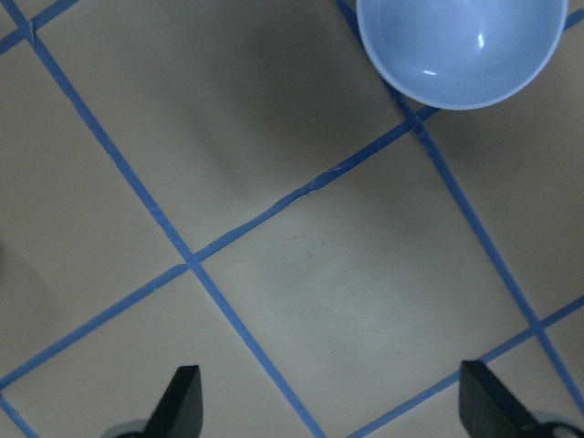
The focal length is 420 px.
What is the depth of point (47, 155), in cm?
35.6
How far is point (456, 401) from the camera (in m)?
0.395
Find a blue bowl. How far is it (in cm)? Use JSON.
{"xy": [453, 54], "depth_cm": 34.0}
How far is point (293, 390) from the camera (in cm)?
39.2
